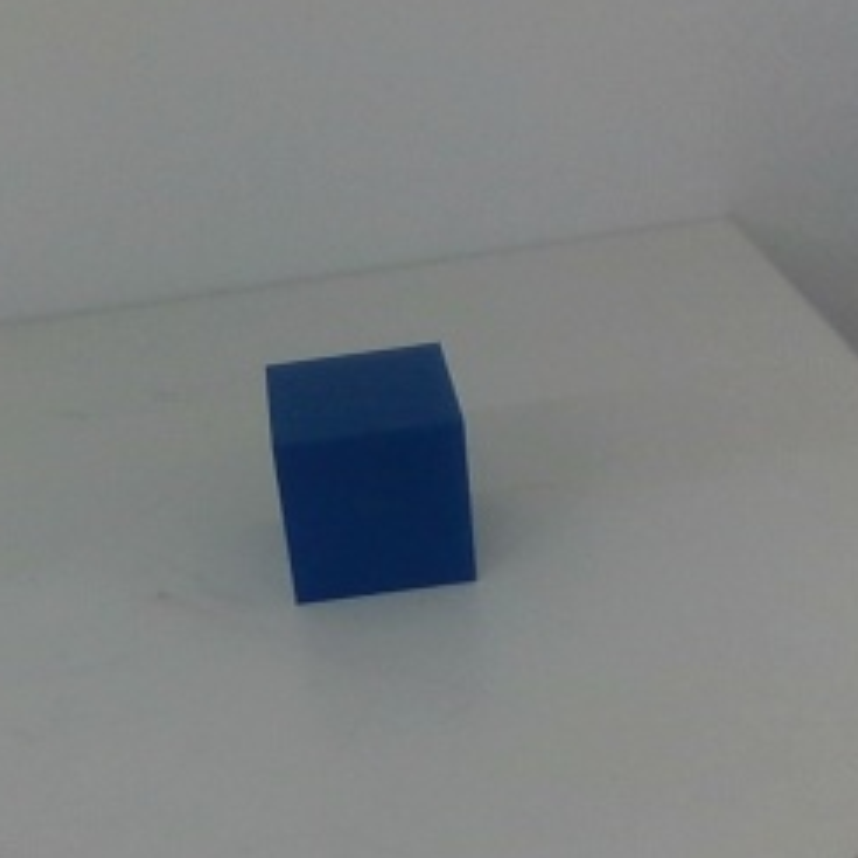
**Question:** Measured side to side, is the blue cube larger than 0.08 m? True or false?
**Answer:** false

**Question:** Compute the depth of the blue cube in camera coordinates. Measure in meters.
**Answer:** I'd estimate 0.416 m.

